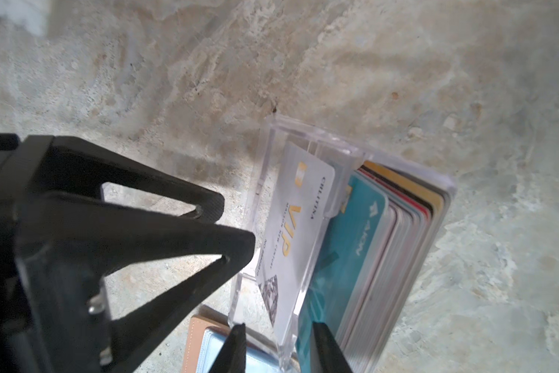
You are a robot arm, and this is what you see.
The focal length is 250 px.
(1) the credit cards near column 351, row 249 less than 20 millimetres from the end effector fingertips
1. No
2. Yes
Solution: 1
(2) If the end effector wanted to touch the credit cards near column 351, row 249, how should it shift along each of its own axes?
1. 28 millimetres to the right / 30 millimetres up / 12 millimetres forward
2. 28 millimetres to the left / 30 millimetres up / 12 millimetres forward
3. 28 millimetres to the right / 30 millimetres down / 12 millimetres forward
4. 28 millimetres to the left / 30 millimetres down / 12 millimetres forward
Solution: 1
